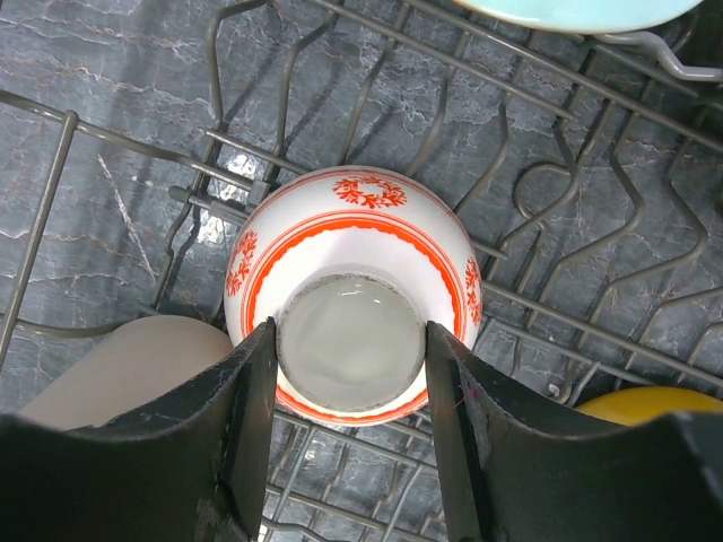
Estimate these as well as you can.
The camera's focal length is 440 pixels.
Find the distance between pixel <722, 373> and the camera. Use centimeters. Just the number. 23.1
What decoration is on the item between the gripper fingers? It has orange-red bands and small floral or leafy motifs on a white background.
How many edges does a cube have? A cube has 12 edges.
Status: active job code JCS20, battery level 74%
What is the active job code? JCS20
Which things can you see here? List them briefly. A metal wire rack, an upside-down white bowl with orange decoration, a beige cup-like item, parts of a light blue item and a yellow item, a gray stone-look surface and black gripper fingers.
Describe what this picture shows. A two-fingered black gripper is positioned around the base of an upside-down decorated bowl sitting in a wire dish rack on a gray marbled surface.
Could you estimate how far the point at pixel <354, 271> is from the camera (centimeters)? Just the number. 13.9
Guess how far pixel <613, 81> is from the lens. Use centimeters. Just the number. 20.1
